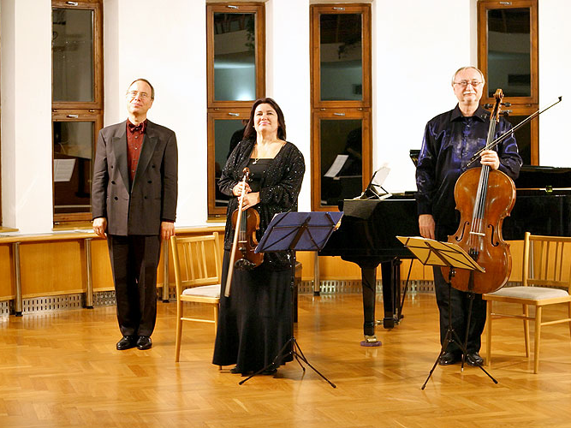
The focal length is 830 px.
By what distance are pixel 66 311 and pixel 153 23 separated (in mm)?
2677

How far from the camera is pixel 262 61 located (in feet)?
26.8

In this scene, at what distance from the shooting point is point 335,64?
8.25 m

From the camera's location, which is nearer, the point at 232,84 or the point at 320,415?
the point at 320,415

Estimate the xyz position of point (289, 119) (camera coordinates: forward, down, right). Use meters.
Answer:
(7.91, -0.90, 0.04)

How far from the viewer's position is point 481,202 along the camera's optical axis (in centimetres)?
429

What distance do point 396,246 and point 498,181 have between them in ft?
3.75

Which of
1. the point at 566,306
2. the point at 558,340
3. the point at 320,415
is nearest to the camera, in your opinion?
the point at 320,415

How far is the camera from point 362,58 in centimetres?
824

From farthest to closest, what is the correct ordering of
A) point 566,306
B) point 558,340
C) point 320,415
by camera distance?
point 566,306 > point 558,340 > point 320,415

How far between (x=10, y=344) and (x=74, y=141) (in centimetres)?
252

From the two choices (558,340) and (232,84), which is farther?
(232,84)

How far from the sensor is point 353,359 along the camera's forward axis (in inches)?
199

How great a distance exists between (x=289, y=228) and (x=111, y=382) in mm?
1331

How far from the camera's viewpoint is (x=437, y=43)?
7.90 metres

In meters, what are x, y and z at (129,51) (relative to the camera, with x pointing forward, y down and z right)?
(7.46, -1.45, -1.39)

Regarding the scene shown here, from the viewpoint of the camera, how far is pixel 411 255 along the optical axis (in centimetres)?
535

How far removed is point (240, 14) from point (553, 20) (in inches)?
118

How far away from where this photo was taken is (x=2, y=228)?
7153 millimetres

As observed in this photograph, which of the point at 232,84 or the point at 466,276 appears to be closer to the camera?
the point at 466,276

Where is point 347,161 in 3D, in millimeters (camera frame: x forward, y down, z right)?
(8291, -523, 613)

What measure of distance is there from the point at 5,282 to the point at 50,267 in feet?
1.33

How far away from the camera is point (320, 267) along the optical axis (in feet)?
26.2
